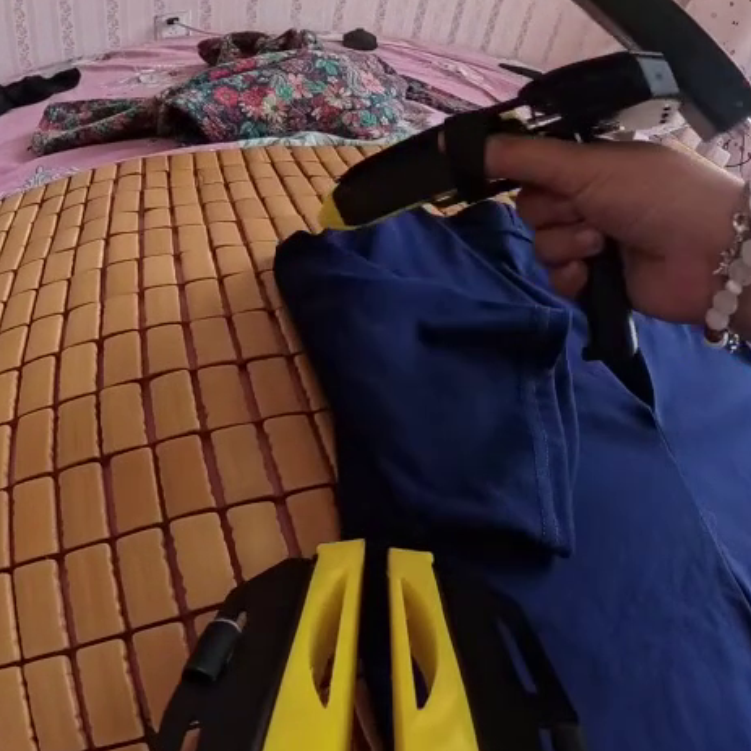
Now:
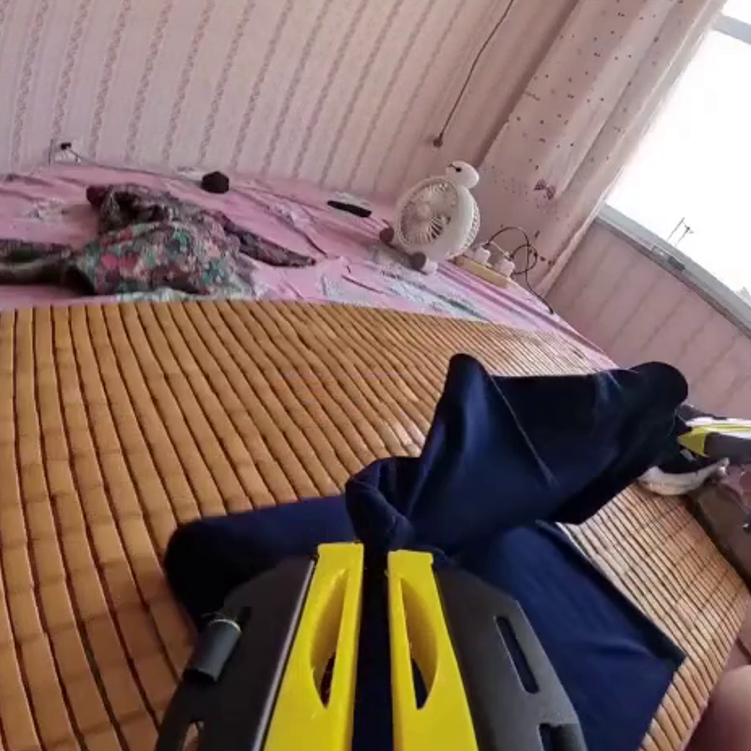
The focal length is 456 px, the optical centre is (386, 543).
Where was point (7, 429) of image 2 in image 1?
[50, 331]
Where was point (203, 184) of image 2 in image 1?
[345, 42]
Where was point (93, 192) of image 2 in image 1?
[206, 46]
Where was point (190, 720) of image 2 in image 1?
on the gripper
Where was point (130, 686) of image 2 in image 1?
out of view
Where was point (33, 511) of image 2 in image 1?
[71, 482]
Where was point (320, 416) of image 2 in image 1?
hidden
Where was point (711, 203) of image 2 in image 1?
out of view
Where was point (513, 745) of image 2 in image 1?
on the gripper
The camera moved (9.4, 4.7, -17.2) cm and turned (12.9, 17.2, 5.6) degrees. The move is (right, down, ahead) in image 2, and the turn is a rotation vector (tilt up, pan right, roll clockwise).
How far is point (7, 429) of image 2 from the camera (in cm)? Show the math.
In image 1: (50, 331)
Lens distortion: too large to triangulate
Estimated depth ≈ 32.5 cm
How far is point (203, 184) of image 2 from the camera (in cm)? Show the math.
In image 1: (345, 42)
Lens distortion: too large to triangulate
Estimated depth ≈ 99.7 cm
